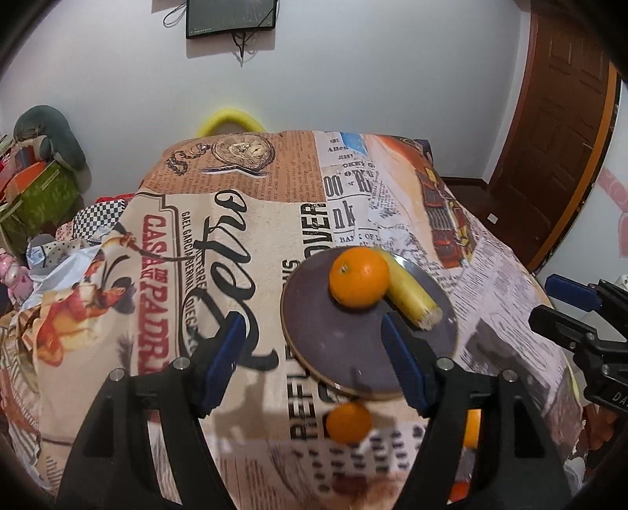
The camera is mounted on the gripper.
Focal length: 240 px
Prompt: Find the distance between the surface at (367, 100) and the camera. (Unit: inches)
Response: 44.0

Prompt: depth of the surface at (128, 218)
(Unit: inches)
Response: 10.4

Prompt: Compare the surface at (354, 241) with the surface at (170, 108): which one is closer to the camera?
Response: surface at (354, 241)

